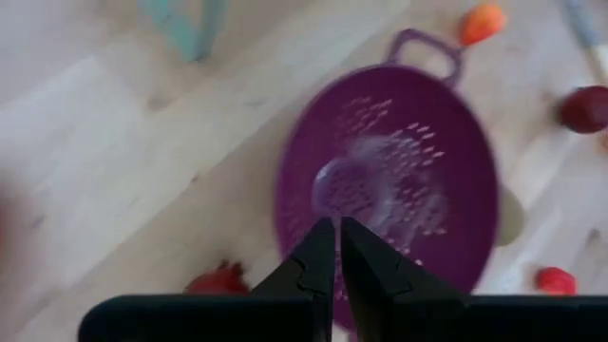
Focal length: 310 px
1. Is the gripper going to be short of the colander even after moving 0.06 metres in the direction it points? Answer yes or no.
Yes.
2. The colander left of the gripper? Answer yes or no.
No.
